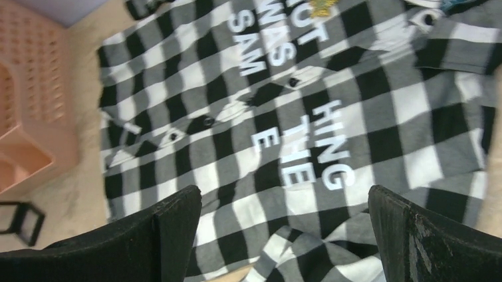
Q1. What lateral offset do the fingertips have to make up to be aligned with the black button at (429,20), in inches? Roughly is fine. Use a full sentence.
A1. The lateral shift required before the jaws line up with the black button at (429,20) is 6in to the right.

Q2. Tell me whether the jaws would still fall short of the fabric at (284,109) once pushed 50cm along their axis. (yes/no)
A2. no

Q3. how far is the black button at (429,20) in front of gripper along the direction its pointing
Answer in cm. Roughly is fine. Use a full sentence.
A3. Only counting the approach direction, the black button at (429,20) is forward of the fingertip plane by 23cm.

